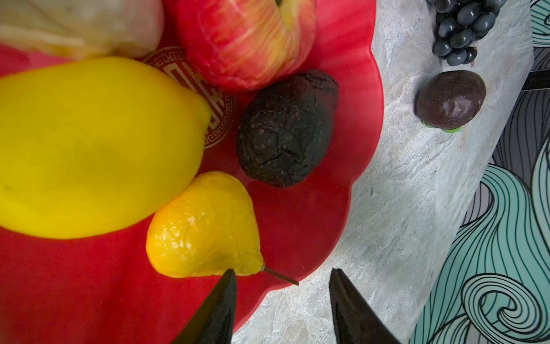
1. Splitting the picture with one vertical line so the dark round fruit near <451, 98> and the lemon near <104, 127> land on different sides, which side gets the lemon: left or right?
left
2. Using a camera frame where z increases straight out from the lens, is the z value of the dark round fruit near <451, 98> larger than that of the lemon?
yes
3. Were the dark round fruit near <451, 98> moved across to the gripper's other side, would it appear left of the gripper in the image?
yes
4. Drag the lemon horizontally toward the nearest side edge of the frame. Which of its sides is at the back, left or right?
right
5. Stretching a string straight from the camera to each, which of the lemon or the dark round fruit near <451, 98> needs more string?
the dark round fruit
